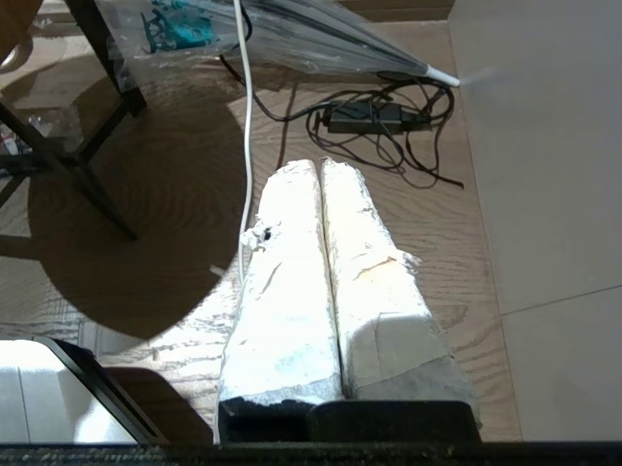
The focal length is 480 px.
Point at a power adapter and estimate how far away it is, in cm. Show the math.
Position in the image: (348, 119)
Edge pixels: (323, 117), (427, 117)
Span in the image = 427 − 323 = 104 px
Physical span ≈ 16.0 cm
Distance = focal length × physical span ÷ span in the image = 480 × 16.0 ÷ 104 = 73.8 cm
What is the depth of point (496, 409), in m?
0.585
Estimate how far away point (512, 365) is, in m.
0.590
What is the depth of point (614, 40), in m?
0.373
